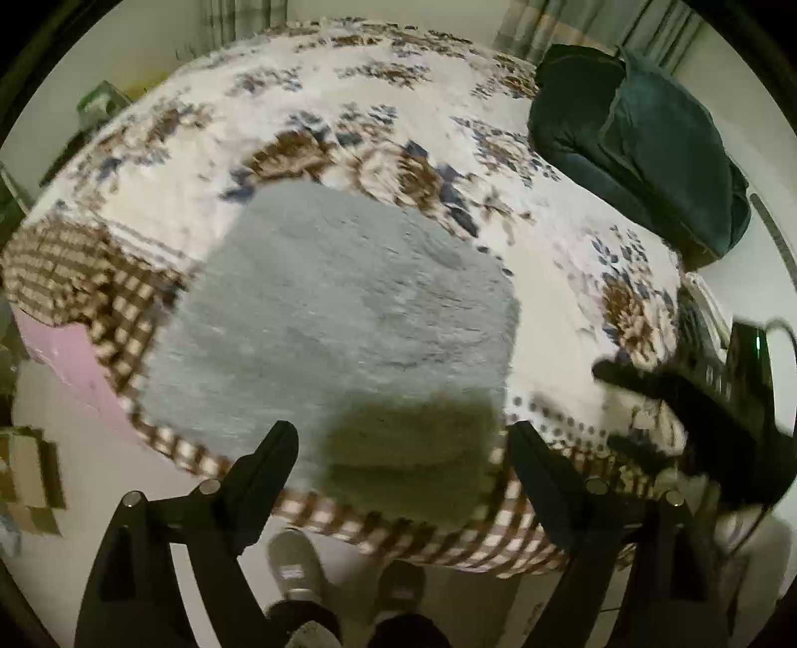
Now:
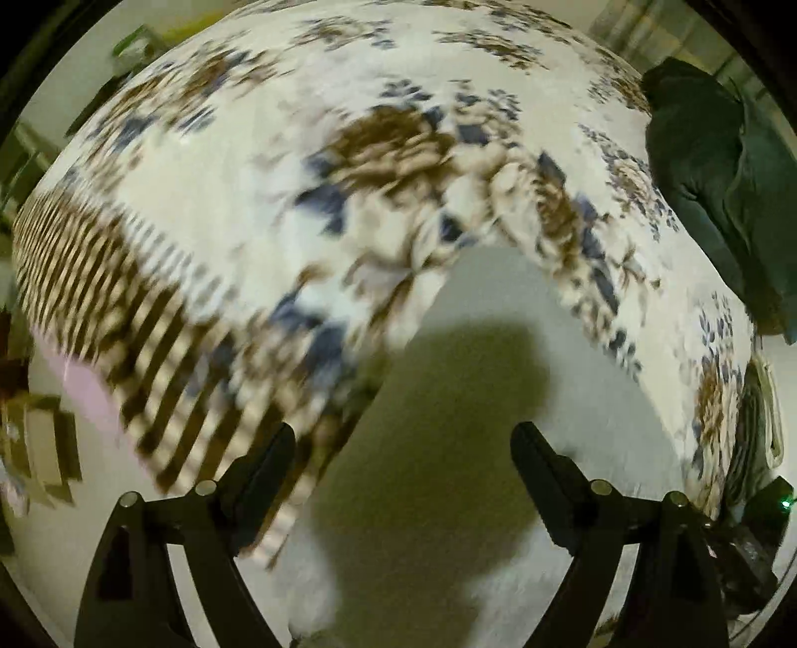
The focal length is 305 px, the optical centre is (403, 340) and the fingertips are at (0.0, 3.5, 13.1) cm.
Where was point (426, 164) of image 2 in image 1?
[312, 163]
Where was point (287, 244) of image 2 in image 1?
[217, 223]
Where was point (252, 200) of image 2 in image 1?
[193, 202]
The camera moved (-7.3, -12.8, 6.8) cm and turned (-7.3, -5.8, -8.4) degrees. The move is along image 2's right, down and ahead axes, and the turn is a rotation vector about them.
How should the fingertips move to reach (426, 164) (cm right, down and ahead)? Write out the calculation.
In image 1: (312, 163)
Lens distortion: too large to triangulate
Estimated depth ≈ 25.6 cm
Right of the camera ≈ 2.2 cm
Down from the camera ≈ -16.8 cm
Offset = (right, down, depth) − fingertips = (2.2, -16.8, 25.6) − (0.0, 3.5, 13.1) = (2.2, -20.3, 12.5) cm
Between the fingers? no
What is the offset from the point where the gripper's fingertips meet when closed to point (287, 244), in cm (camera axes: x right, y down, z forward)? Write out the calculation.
In image 1: (217, 223)
Lens distortion: too large to triangulate
Estimated depth ≈ 21.7 cm
Right of the camera ≈ -9.0 cm
Down from the camera ≈ -7.5 cm
Offset = (right, down, depth) − fingertips = (-9.0, -7.5, 21.7) − (0.0, 3.5, 13.1) = (-9.0, -11.0, 8.6) cm
Between the fingers? no
